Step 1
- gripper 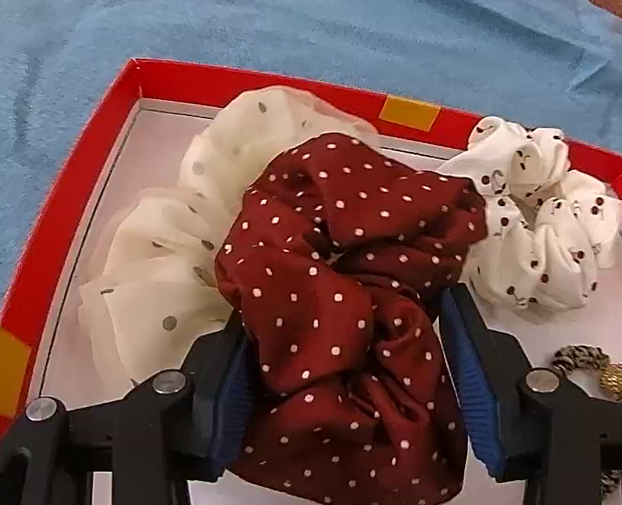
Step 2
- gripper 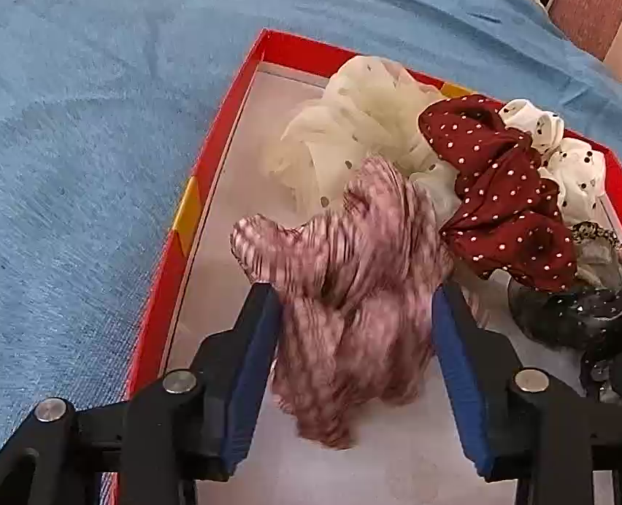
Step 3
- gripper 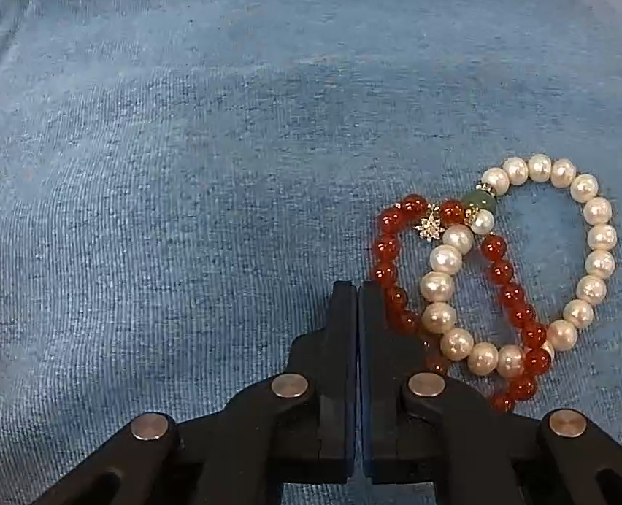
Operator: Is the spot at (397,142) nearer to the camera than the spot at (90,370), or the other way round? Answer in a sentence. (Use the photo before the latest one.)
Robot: Of the spot at (90,370) and the spot at (397,142), the shallower in depth is the spot at (90,370).
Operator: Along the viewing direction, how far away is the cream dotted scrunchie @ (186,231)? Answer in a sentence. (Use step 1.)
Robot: Relative to the camera, the cream dotted scrunchie @ (186,231) sits at a depth of 13.0 cm.
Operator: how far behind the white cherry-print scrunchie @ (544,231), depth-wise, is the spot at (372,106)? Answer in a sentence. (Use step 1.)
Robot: Seen from the camera, the spot at (372,106) lies further off than the white cherry-print scrunchie @ (544,231) by about 3.4 cm.
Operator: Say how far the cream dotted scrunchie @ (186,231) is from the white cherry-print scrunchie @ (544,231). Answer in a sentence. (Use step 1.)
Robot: The cream dotted scrunchie @ (186,231) and the white cherry-print scrunchie @ (544,231) are 12.8 cm apart.
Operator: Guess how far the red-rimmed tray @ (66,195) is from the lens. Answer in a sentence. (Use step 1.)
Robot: In camera coordinates, the red-rimmed tray @ (66,195) has a depth of 14.4 cm.
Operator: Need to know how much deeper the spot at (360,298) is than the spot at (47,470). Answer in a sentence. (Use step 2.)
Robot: The distance from the camera to the spot at (360,298) exceeds that to the spot at (47,470) by 7.6 cm.
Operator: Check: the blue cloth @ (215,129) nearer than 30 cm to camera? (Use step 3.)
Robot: Yes
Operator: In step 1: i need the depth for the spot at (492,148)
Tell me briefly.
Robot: The scene depth at the spot at (492,148) is 15.2 cm.
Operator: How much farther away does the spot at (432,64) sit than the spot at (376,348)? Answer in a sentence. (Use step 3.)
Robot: Relative to the spot at (376,348), the spot at (432,64) is further back by 6.2 cm.
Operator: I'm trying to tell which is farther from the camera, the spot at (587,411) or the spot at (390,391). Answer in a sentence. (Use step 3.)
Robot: Given the spot at (587,411) and the spot at (390,391), the farther one from the lens is the spot at (587,411).
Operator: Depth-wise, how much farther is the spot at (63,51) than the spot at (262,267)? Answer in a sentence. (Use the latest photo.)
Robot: Subtracting the depth of the spot at (262,267) from that of the spot at (63,51) gives 3.6 cm.
